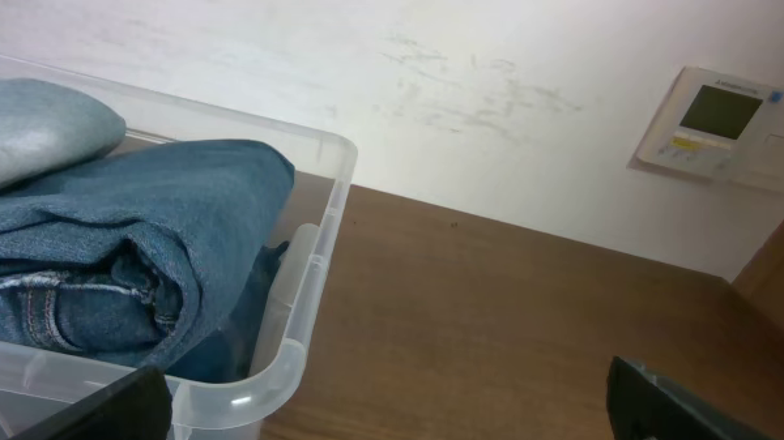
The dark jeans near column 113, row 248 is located 12.5 centimetres from the end effector's fingertips.
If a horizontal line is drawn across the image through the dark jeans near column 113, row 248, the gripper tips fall below it.
